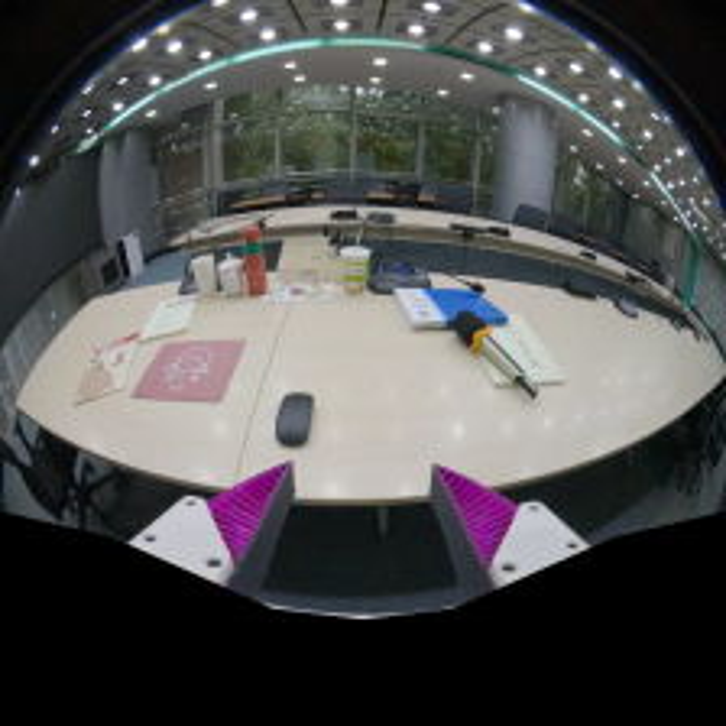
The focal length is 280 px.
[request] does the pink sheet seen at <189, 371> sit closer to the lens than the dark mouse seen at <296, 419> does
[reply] No.
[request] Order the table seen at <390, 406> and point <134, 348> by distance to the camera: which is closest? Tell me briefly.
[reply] Going with the table seen at <390, 406>.
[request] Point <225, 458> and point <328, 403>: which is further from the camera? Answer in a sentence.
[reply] Point <328, 403> is the more distant one.
